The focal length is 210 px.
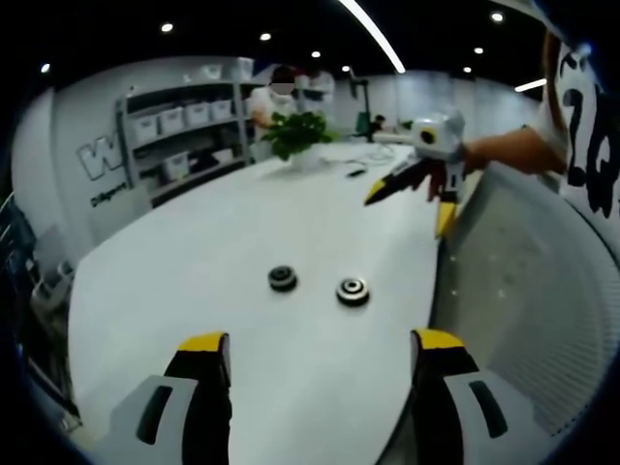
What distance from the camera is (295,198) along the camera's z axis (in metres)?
0.632

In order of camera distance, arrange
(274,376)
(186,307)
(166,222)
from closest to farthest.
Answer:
(274,376) → (186,307) → (166,222)

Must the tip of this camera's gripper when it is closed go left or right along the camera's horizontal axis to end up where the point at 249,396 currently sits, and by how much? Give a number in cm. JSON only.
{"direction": "left", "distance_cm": 7.3}

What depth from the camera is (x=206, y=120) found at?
1823 mm

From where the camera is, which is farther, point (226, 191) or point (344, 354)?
point (226, 191)

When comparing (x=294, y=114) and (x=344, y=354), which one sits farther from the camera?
(x=294, y=114)

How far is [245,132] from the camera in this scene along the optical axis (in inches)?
92.33

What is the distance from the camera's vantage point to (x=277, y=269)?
30.6 cm

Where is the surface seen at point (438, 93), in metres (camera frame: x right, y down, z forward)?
(2.939, -3.492, 3.405)

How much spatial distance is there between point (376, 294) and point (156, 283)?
0.418 meters

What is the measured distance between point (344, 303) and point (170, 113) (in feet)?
7.815

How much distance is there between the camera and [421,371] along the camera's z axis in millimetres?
73

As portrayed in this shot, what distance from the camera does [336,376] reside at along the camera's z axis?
177mm

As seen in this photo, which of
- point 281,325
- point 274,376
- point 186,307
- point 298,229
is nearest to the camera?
point 274,376

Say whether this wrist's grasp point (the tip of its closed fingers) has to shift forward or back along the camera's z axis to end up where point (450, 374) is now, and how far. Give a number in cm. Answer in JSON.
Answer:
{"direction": "back", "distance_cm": 5.6}

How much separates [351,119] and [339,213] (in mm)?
5218

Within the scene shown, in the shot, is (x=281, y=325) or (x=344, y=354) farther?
(x=281, y=325)

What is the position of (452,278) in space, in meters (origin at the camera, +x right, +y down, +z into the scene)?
(0.227, 0.067, 0.285)

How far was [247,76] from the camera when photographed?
205.5cm

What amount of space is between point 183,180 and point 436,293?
7.859 ft

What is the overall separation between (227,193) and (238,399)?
2.607 feet

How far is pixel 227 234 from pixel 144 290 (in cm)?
24.2

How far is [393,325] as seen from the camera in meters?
0.221

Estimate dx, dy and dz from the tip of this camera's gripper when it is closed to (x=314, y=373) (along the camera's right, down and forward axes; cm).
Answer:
(-0.6, 8.2, 6.6)

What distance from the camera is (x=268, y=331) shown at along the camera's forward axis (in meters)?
0.233

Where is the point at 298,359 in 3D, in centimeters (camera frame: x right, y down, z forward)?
(-1.9, 13.4, 19.8)

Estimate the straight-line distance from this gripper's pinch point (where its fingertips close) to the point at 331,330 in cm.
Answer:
12.5
